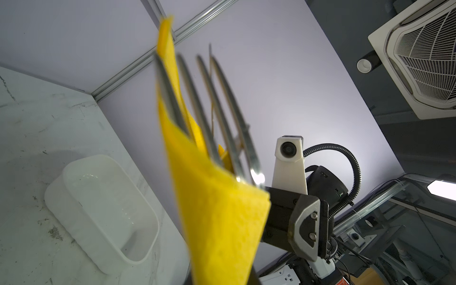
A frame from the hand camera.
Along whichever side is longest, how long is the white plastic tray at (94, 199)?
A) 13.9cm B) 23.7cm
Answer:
B) 23.7cm
